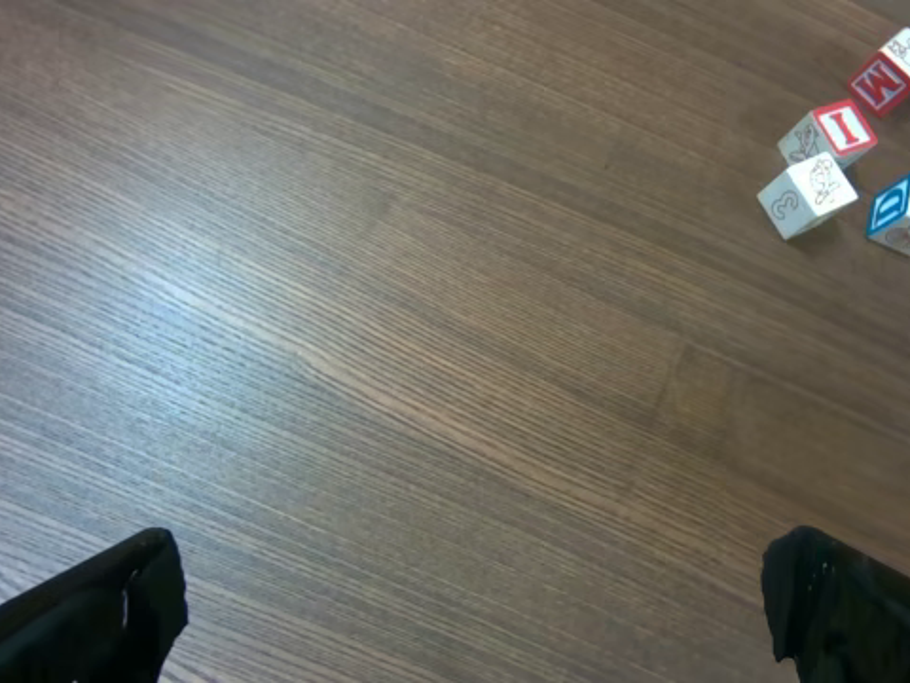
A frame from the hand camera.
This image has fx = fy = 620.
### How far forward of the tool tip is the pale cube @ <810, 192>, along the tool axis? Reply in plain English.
24.5 cm or so.

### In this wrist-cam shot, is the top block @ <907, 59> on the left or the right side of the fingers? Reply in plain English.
Looks like right.

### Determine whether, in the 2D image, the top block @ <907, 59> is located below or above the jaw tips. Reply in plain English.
In the 2D image, the top block @ <907, 59> is above the jaw tips.

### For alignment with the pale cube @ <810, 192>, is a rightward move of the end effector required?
Yes

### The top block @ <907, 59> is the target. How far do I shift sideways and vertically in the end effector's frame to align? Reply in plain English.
It's 24.2 cm right and 6.5 cm up in the gripper's frame.

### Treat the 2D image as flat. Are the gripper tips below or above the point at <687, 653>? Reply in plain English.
In the 2D image, the gripper tips are above the point at <687, 653>.

